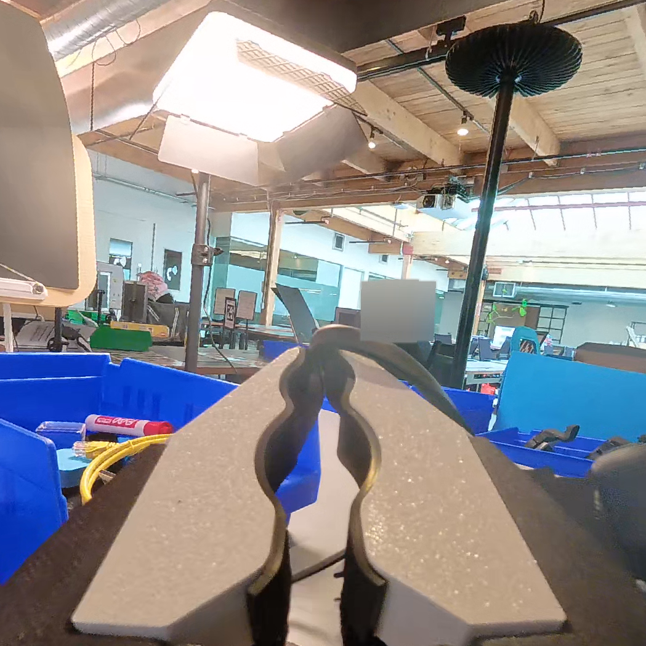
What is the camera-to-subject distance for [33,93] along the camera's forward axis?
674 millimetres

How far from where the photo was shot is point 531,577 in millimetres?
65

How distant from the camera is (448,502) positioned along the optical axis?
78 mm

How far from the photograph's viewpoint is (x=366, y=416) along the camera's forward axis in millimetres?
99

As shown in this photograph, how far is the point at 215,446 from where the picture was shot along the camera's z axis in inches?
3.57

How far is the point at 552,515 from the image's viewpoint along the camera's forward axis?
75 millimetres

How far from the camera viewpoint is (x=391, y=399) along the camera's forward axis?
10.5cm

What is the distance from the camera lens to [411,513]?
0.248ft
